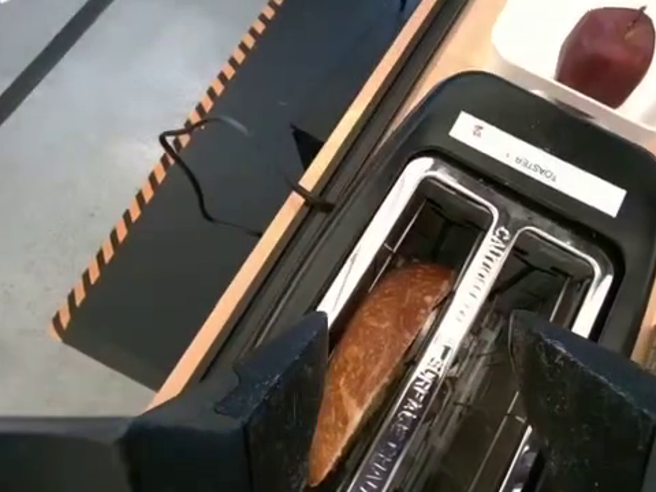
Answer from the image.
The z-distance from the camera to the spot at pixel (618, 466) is 6.1 cm.
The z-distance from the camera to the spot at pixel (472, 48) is 35.6 cm.
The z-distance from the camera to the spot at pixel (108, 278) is 123.5 cm.
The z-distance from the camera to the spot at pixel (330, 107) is 79.8 cm.
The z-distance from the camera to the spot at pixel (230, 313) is 30.8 cm.
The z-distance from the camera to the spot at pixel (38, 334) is 121.5 cm.
